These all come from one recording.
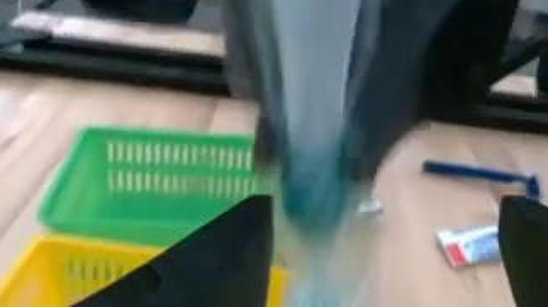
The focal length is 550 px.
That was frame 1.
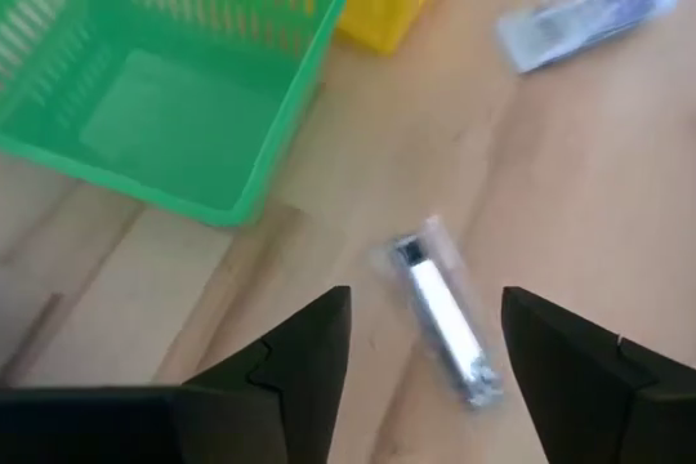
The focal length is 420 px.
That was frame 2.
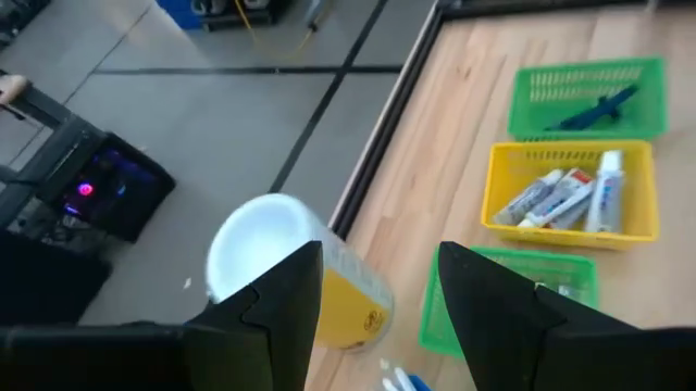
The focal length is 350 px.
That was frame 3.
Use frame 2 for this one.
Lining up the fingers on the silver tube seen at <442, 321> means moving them 0.4 in right and 1.5 in down.
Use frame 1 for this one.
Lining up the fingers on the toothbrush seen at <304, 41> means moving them 0.6 in left and 1.6 in up.
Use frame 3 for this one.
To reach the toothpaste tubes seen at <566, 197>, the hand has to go right.
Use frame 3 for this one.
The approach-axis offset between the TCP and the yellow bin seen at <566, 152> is 11.7 in.
